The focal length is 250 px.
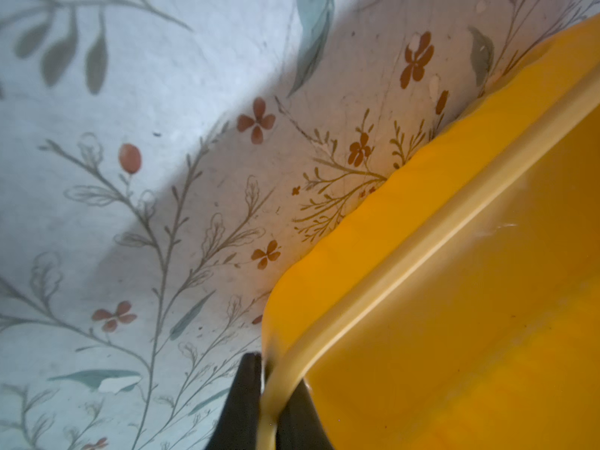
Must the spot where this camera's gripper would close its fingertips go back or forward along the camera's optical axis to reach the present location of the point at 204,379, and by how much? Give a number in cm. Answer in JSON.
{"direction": "forward", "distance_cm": 3.5}

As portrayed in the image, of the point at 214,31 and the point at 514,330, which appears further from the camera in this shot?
the point at 514,330

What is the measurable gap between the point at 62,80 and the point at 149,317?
0.08 meters

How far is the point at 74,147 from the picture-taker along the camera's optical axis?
5.6 cm

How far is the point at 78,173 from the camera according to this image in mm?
59

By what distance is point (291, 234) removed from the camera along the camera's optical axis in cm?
10.6

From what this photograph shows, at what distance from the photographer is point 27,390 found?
0.08 m

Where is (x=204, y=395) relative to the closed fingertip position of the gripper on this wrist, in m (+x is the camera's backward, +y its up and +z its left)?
(-0.045, -0.042, 0.045)

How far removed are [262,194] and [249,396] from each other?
0.191ft

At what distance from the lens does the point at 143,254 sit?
0.08 metres

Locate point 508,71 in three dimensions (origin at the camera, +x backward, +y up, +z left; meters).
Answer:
(-0.122, 0.064, -0.092)

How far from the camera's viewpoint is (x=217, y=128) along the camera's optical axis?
0.07 m

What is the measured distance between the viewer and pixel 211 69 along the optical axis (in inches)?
2.47

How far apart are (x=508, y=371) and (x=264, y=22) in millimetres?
254

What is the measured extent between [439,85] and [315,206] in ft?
0.22

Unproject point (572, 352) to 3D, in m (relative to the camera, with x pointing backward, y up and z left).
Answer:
(-0.190, -0.080, -0.180)

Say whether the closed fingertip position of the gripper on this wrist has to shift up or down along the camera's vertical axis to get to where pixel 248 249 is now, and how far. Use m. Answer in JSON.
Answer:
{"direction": "up", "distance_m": 0.041}

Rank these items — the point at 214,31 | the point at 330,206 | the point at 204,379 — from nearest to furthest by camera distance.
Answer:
the point at 214,31
the point at 330,206
the point at 204,379

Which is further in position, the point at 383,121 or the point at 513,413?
the point at 513,413

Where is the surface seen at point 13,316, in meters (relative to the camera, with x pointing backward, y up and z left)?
(-0.067, -0.026, 0.086)

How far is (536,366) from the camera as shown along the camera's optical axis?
195 millimetres

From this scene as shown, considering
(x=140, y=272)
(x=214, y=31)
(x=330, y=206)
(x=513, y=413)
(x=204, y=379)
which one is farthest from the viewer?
(x=513, y=413)

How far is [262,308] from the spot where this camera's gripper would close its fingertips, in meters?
0.03

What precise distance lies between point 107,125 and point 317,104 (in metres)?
0.06

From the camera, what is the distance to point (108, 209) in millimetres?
66

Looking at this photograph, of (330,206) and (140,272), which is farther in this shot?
(330,206)

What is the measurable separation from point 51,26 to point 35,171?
3.0 cm
